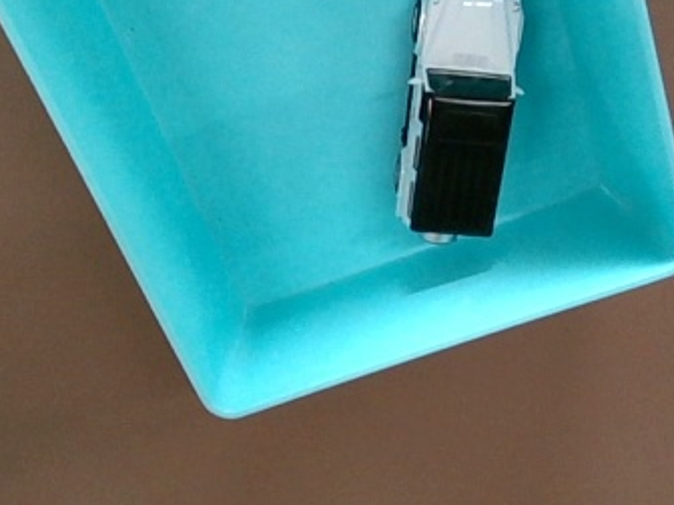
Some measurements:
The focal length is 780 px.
which nearer the spot at column 37, row 357 vs the spot at column 432, row 47 = spot at column 432, row 47
nearer to lens (the spot at column 616, row 53 / the spot at column 418, row 501) = spot at column 616, row 53
the spot at column 526, row 455–the spot at column 225, row 499 distance (m) = 0.206
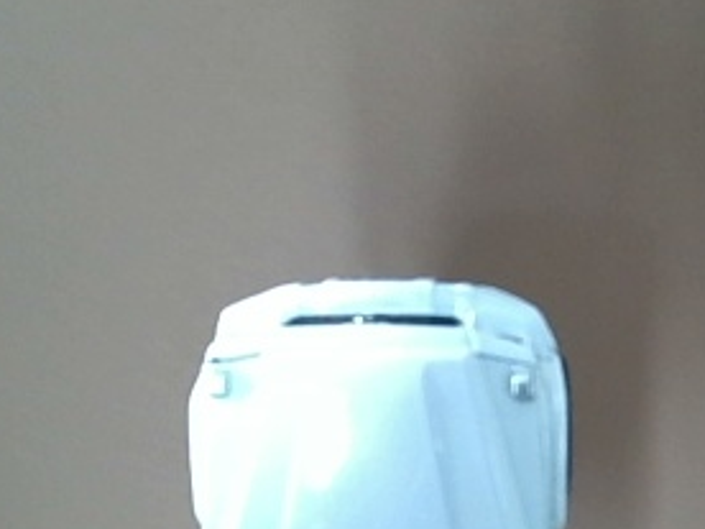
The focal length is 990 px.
the spot at column 330, row 98–the spot at column 644, row 157 distance (m) = 0.085
